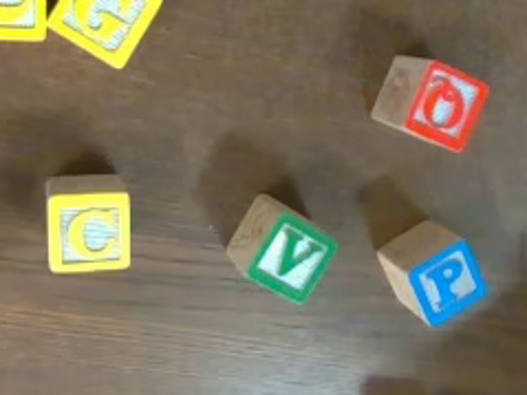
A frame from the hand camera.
**Determine the physical width of the green-bordered cube at pixel <278, 248>.**
about 0.041 m

**I'd like the distance from the camera to the yellow cube at pixel <109, 7>.**
about 0.252 m

**Say the depth of the green-bordered cube at pixel <278, 248>.**
about 0.287 m

